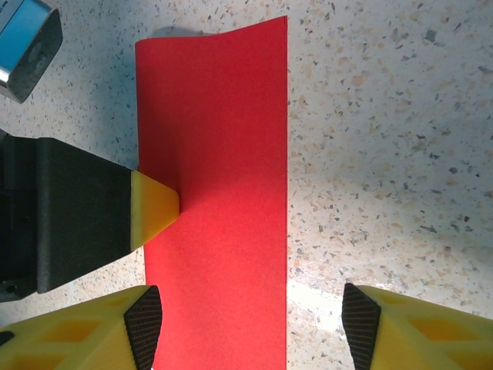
I want to touch the red paper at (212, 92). How should I move, in my own frame?
2.0 centimeters left, 4.7 centimeters up and 9.6 centimeters forward.
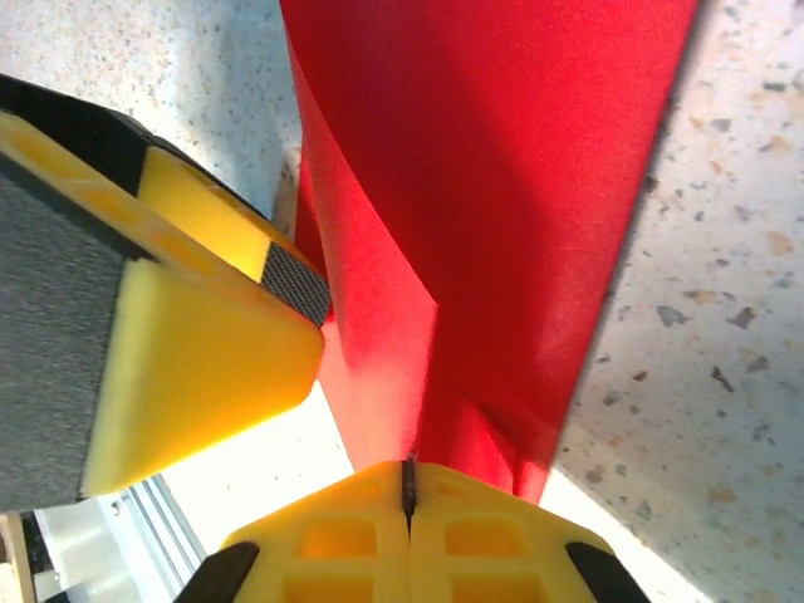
I want to touch the red sheet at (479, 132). How should I move, in my own frame?
1.3 centimeters right, 6.0 centimeters up and 3.3 centimeters forward.
